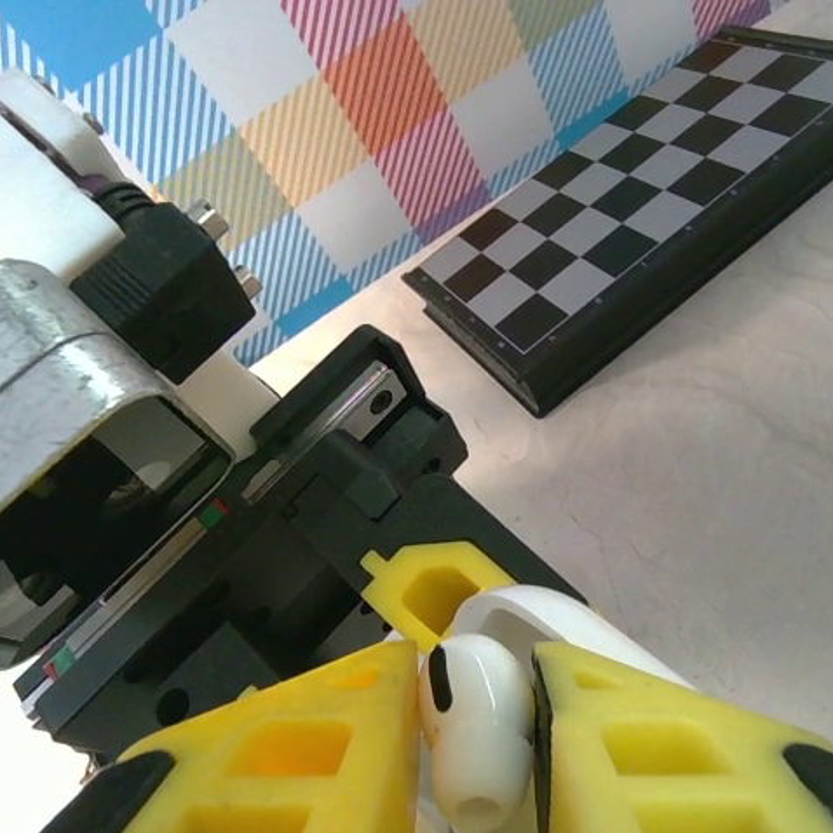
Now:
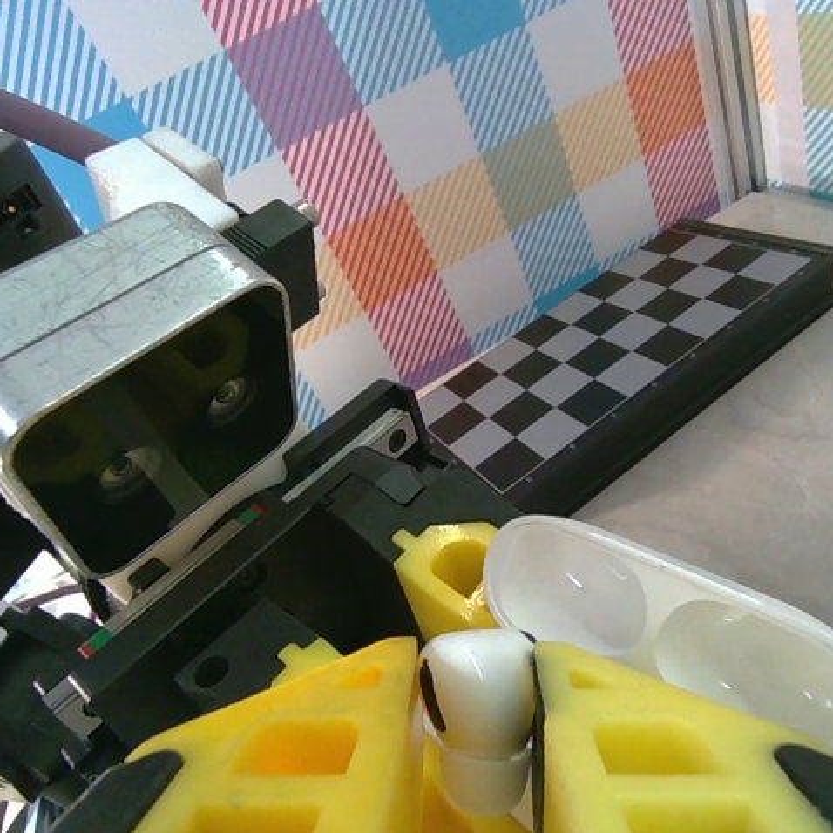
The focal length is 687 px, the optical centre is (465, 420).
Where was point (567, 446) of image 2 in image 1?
[592, 301]
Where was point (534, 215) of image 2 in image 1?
[554, 31]
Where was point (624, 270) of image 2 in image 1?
[657, 94]
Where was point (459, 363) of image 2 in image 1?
[475, 209]
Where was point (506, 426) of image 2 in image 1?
[526, 279]
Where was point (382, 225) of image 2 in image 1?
[382, 53]
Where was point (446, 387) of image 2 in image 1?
[462, 238]
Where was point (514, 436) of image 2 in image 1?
[536, 291]
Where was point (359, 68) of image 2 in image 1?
out of view
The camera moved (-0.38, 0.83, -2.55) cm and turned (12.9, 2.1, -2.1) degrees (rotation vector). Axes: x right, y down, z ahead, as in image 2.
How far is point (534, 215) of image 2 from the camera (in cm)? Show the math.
Same point in image 1: (554, 31)
Lens distortion: small
With the camera's turn undone = (554, 31) rotated by (-12.9, -2.1, 2.1) degrees = (532, 219)
Parallax in y = 219 − 215 = 4 px, too small to triangulate
Estimated depth ≈ 73.1 cm
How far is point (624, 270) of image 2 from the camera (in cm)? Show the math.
Same point in image 1: (657, 94)
Lens distortion: small
With the camera's turn undone = (657, 94) rotated by (-12.9, -2.1, 2.1) degrees = (625, 276)
Parallax in y = 276 − 270 = 6 px, too small to triangulate
Estimated depth ≈ 64.1 cm
